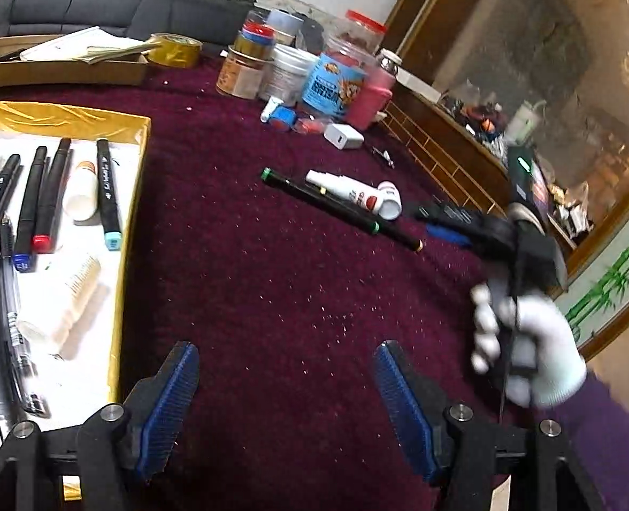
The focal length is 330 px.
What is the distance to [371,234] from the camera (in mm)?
386

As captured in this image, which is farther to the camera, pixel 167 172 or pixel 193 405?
pixel 167 172

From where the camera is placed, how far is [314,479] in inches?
6.40

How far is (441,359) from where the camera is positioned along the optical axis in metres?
0.291

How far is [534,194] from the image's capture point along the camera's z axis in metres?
0.228

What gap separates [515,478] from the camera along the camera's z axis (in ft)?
0.206

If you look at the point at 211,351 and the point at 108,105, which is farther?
the point at 108,105

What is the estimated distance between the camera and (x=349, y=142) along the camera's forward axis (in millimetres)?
543

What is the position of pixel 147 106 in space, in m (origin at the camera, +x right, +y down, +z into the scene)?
(-0.220, -0.204, 0.372)

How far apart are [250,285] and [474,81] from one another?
1543mm

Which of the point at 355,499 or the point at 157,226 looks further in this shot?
the point at 157,226

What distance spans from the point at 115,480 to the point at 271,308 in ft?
0.640

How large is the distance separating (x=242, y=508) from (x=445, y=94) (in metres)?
1.736

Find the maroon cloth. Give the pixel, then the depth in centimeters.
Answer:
(276, 295), 25.3 centimeters

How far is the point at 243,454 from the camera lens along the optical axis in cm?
15.6

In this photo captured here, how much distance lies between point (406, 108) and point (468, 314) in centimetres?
125.4

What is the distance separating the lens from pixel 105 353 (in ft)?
0.506

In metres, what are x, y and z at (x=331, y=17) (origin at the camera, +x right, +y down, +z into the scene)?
(0.130, -1.367, 1.548)
